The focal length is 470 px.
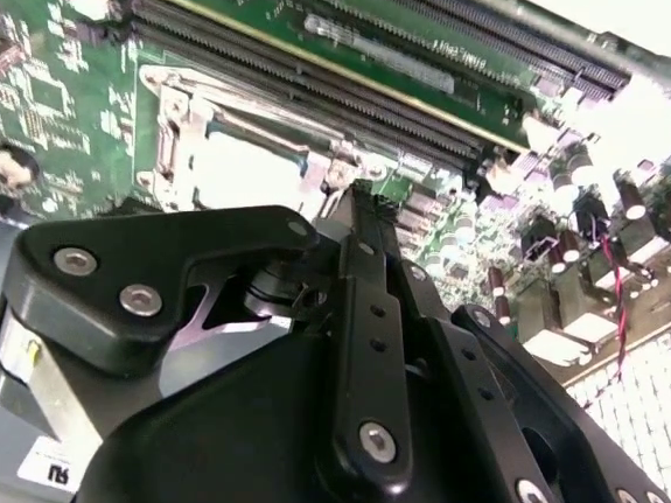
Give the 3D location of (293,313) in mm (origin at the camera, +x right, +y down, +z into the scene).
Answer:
(-10, 15, 114)

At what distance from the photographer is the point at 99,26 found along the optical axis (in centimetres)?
14.7

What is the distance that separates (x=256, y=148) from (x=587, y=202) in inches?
5.07

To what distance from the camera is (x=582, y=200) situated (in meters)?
0.18

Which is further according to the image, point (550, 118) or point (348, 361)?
point (550, 118)

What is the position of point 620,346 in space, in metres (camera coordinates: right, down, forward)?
(0.111, 0.037, 0.181)

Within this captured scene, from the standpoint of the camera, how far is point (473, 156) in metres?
0.17

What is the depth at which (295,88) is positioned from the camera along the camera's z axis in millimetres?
164

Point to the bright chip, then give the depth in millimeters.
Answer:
[245,167], 189 millimeters

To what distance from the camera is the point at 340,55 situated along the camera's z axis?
12.8cm

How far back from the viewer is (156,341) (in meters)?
0.07

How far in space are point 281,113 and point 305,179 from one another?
2.8 cm

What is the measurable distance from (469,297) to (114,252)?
18.7 centimetres

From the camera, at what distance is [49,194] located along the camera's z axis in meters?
0.24

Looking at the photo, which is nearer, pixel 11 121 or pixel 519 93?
pixel 519 93

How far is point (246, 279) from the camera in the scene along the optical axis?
0.357 feet

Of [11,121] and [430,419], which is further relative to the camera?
[11,121]

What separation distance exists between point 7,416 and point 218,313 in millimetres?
153
